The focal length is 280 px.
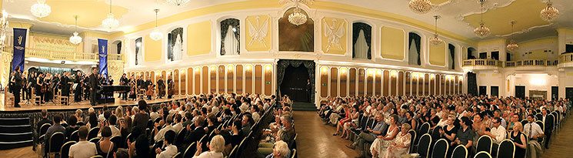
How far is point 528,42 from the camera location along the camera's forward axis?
77.5 ft

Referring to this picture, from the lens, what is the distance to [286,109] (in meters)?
7.09

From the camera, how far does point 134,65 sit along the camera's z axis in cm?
2070

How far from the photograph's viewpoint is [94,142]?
13.0 feet

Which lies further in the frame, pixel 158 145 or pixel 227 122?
pixel 227 122

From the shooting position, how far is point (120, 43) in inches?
888

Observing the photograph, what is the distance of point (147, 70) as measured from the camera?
19.3m

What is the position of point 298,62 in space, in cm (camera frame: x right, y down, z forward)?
(65, -90, 1494)

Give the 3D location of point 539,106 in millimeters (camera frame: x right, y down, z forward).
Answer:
(10452, 1144, 11664)

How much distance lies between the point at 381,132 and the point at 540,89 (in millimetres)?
25522

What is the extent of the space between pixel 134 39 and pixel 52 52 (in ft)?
18.8

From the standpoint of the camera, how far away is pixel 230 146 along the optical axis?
3.73 meters

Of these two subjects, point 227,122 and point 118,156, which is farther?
point 227,122

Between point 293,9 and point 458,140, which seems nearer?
point 458,140

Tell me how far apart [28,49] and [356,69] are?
70.9 feet

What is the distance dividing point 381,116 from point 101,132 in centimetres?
491

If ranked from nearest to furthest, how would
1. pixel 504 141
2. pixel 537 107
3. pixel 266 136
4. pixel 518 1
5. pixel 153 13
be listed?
pixel 504 141 → pixel 266 136 → pixel 537 107 → pixel 518 1 → pixel 153 13

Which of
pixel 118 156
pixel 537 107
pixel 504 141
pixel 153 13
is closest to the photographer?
pixel 118 156

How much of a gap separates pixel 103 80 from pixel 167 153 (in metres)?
11.7

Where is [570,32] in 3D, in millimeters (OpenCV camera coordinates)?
(19552, -3179, 19453)

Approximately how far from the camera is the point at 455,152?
3.84 meters

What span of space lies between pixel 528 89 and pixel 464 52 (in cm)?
653

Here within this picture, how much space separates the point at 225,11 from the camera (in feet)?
49.8
